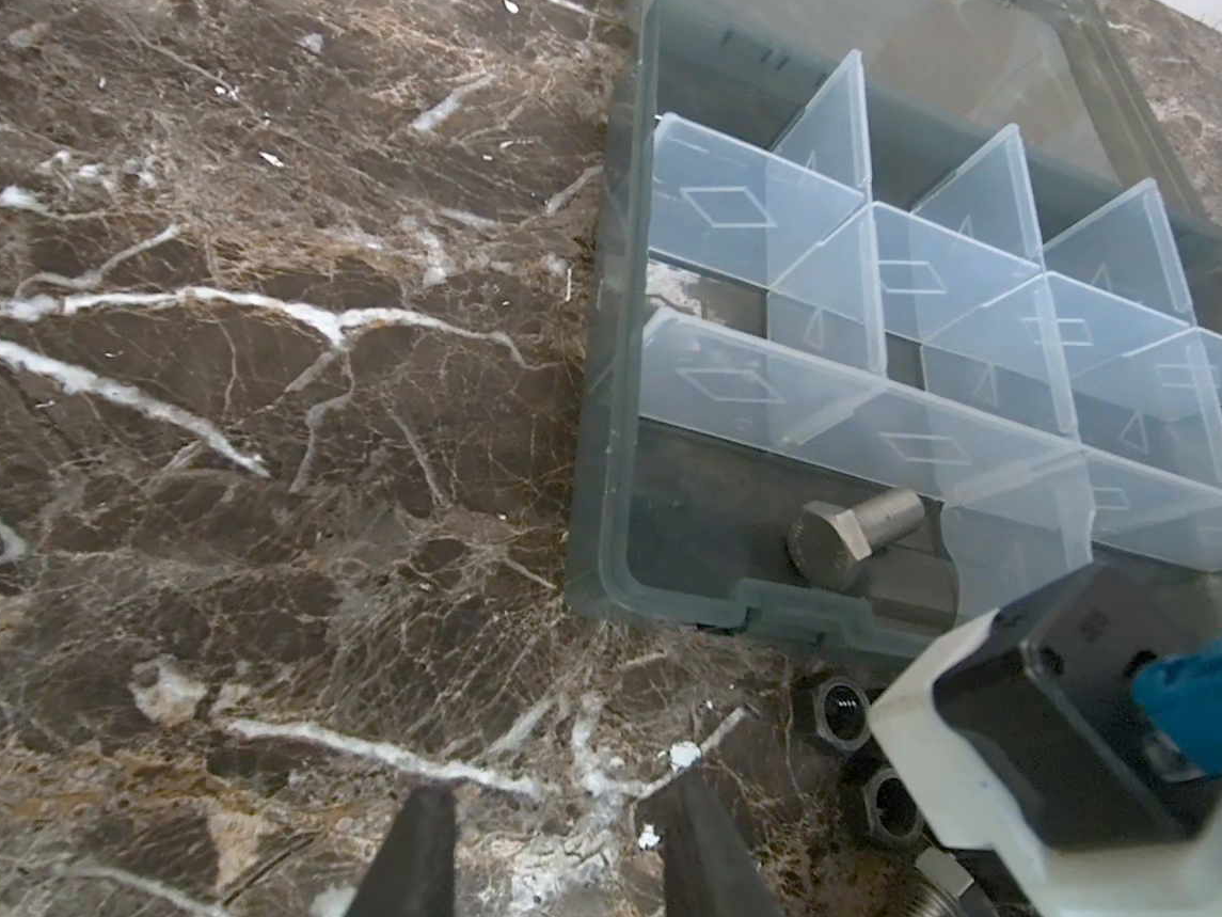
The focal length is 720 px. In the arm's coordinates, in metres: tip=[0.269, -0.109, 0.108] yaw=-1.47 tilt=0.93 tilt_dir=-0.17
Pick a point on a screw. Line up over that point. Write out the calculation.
Screw: pixel (831, 540)
Where the gripper would land: (415, 801)
Error right in the image ≈ 0.119 m
Error up in the image ≈ 0.065 m
Image right, in the arm's axes = (cos(yaw), sin(yaw)) = (cos(-1.47), sin(-1.47)) = (0.101, -0.995)
Image up, in the arm's axes = (-sin(yaw), cos(yaw)) = (0.995, 0.101)
Move = error right × image right + error up × image up = 0.119 × (0.101, -0.995) + 0.065 × (0.995, 0.101) = (0.077, -0.112) m
New position = tip + move = (0.269, -0.109) + (0.077, -0.112) = (0.346, -0.221) m
Length of the move = √(0.077² + (-0.112)²) = 0.136 m
Lined up before moving (within 0.02 m)? 0.136 ≥ 0.02, so no
